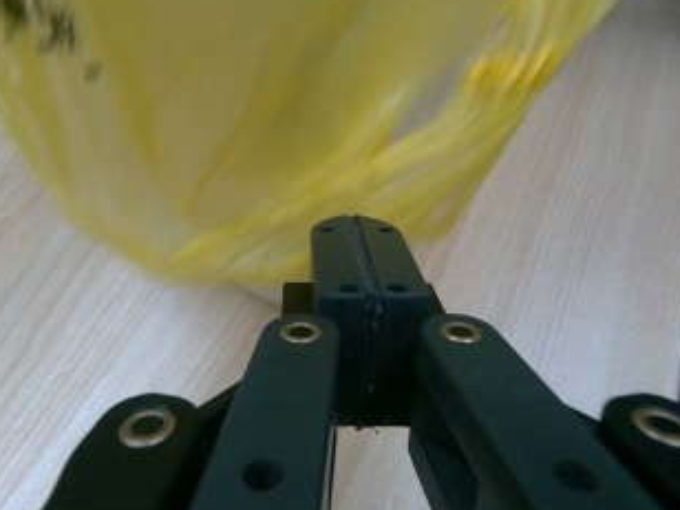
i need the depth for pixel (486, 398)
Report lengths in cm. About 6.3 centimeters.
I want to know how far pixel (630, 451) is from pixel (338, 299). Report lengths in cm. About 4.6 centimeters, straight-line.
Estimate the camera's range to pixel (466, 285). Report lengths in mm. About 183 millimeters.
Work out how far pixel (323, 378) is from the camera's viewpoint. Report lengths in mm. Roughly 66 millimeters.
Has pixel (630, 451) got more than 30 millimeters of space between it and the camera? yes
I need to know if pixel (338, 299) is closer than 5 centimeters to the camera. no
